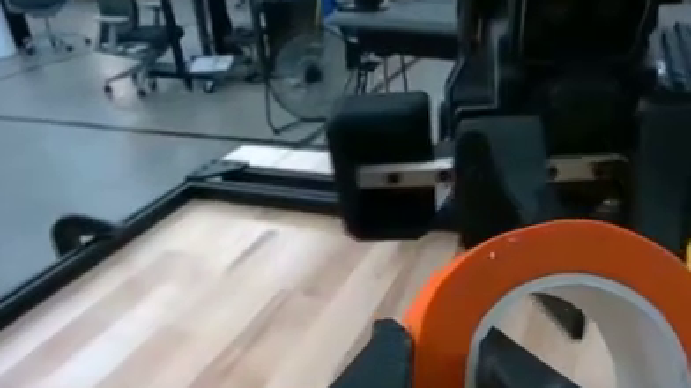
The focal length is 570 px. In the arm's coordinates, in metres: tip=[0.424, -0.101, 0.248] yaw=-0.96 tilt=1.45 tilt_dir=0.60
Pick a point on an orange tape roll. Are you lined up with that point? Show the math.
Orange tape roll: pixel (586, 261)
Spot straight below the gripper: (441, 348)
Gap right in the picture ≈ 0.025 m
Gap up in the picture ≈ 0.001 m
Picture right, in the arm's axes = (cos(yaw), sin(yaw)) = (cos(-0.96), sin(-0.96)) = (0.574, -0.819)
Picture up, in the arm's axes = (-sin(yaw), cos(yaw)) = (0.819, 0.574)
Move = gap right × picture right + gap up × picture up = 0.025 × (0.574, -0.819) + 0.001 × (0.819, 0.574) = (0.015, -0.020) m
Goal = tip + move = (0.424, -0.101) + (0.015, -0.020) = (0.439, -0.121) m
Distance to move = √(0.015² + (-0.020)²) = 0.025 m
Lined up (within 0.02 m)? 0.025 ≥ 0.02, so no
